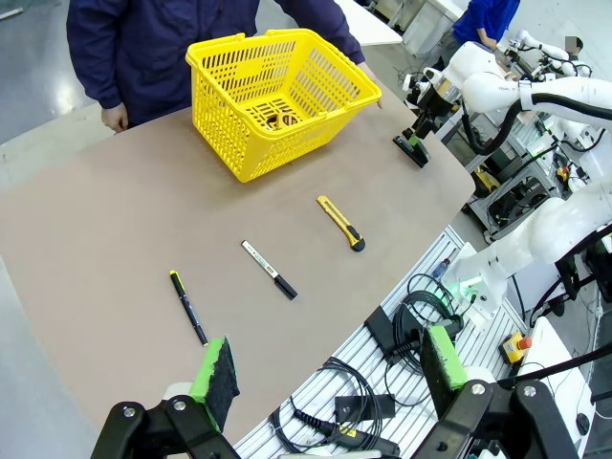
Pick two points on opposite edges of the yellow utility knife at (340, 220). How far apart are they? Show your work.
True size ≈ 14.5 cm
Endpoints: (322, 195), (362, 250)
Size in the image = √((362 - 322)² + (250 - 195)²) = 68 px
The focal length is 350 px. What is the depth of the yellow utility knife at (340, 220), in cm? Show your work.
Depth = focal length × true size / size in the image = 350 × 14.5 / 68 = 74.6 cm
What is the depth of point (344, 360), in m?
0.75
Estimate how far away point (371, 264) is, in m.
0.72
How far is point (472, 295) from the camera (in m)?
0.93
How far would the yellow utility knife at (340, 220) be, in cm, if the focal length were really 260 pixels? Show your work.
Depth = focal length × true size / size in the image = 260 × 14.5 / 68 = 55.4 cm
